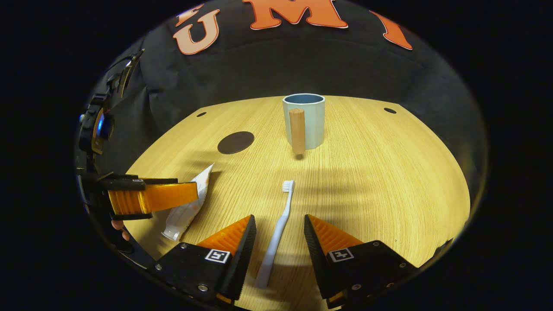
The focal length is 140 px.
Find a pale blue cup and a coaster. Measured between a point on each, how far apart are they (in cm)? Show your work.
Pale blue cup: pixel (309, 118), depth: about 19.8 cm
Coaster: pixel (235, 143), depth: about 28.9 cm
Offset in the image plane: about 14.2 cm
Depth offset = 28.9 - 19.8 = 9.1 cm
Distance = sqrt(offset in the image plane^2 + depth offset^2) = sqrt(14.2^2 + 9.1^2) = 16.9 cm
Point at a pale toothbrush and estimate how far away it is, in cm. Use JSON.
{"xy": [276, 233], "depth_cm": 13.1}
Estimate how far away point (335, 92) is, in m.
0.459
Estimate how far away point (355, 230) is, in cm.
12.0
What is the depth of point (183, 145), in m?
0.332
